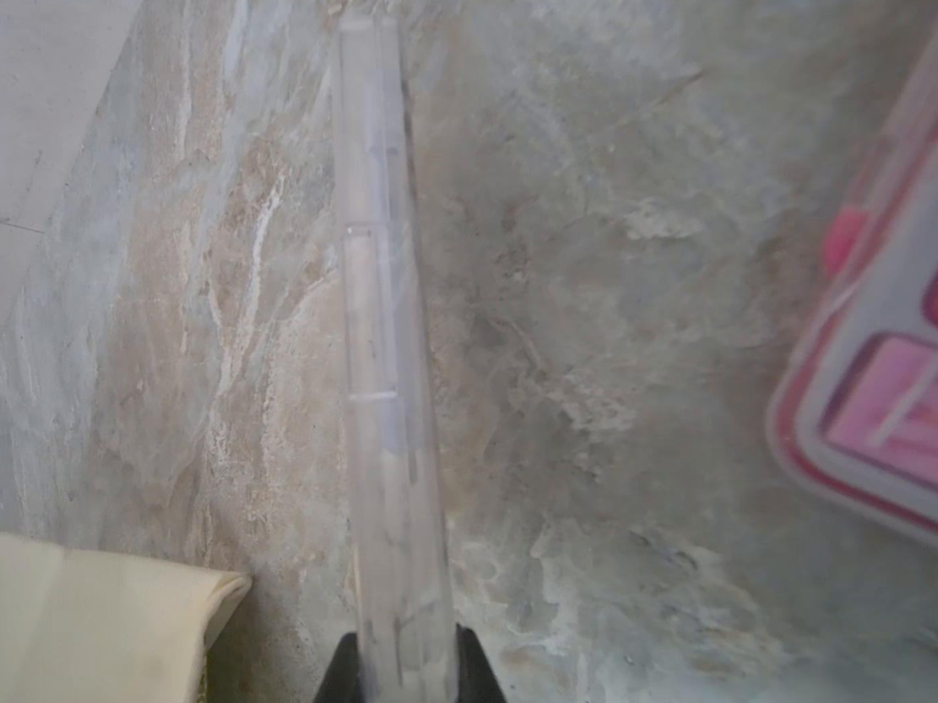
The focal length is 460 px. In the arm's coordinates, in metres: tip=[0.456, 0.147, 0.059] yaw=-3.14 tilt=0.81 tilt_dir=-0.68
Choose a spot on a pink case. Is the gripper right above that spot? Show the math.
Pink case: at (918, 413)
Spot straight below the gripper: (498, 582)
Error right in the image ≈ 0.079 m
Error up in the image ≈ 0.047 m
Image right, in the arm's axes = (cos(yaw), sin(yaw)) = (cos(-3.14), sin(-3.14)) = (-1.000, -0.002)
Image up, in the arm's axes = (-sin(yaw), cos(yaw)) = (0.002, -1.000)
Move = error right × image right + error up × image up = 0.079 × (-1.000, -0.002) + 0.047 × (0.002, -1.000) = (-0.079, -0.047) m
Goal = tip + move = (0.456, 0.147) + (-0.079, -0.047) = (0.377, 0.100) m
Length of the move = √((-0.079)² + (-0.047)²) = 0.092 m
Lined up (within 0.02 m)? 0.092 ≥ 0.02, so no
